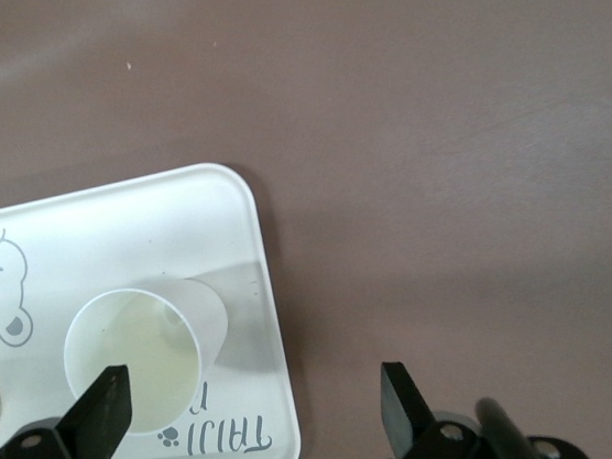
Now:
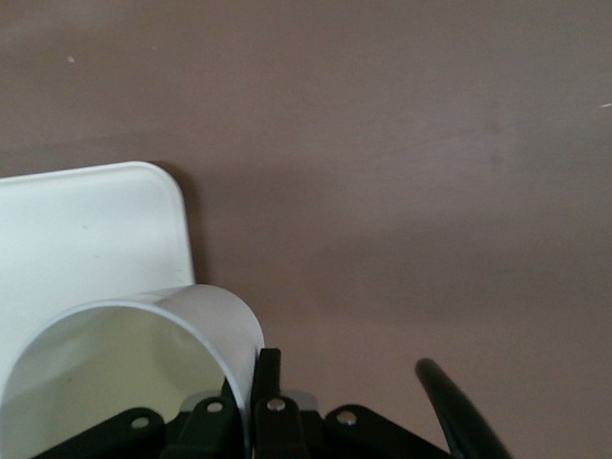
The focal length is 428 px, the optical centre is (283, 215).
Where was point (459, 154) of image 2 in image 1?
[569, 123]
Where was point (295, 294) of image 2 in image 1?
[389, 300]
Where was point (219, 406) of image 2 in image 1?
on the gripper
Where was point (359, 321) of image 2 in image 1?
[467, 328]
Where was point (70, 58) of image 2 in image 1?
[128, 64]
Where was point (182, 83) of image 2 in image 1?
[246, 76]
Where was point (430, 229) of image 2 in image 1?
[543, 213]
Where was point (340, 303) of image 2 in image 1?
[443, 307]
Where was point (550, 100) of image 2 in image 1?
out of view
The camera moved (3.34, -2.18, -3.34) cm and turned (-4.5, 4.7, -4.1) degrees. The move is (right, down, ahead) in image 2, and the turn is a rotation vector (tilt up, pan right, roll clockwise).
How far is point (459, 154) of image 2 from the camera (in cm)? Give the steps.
In image 1: (569, 123)
Lens distortion: small
With the camera's turn undone = (569, 123) rotated by (4.5, -4.7, 4.1) degrees = (532, 112)
Parallax in x = 532 - 459 = 73 px
Pixels from centre = 532 - 283 = 249 px
Depth = (focal length * move right - pixels from centre * move ahead) / parallax = (428 * 3.34 - 249 * (-3.34)) / 73 = (1429.52 - (-831.66)) / 73 = 2261.18 / 73 = 31.0 cm
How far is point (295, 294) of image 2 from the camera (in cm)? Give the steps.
In image 1: (389, 300)
Lens distortion: small
With the camera's turn undone = (389, 300) rotated by (4.5, -4.7, 4.1) degrees = (346, 270)
Parallax in x = 346 - 295 = 51 px
Pixels from centre = 346 - 283 = 63 px
Depth = (focal length * move right - pixels from centre * move ahead) / parallax = (428 * 3.34 - 63 * (-3.34)) / 51 = (1429.52 - (-210.42)) / 51 = 1639.94 / 51 = 32.2 cm
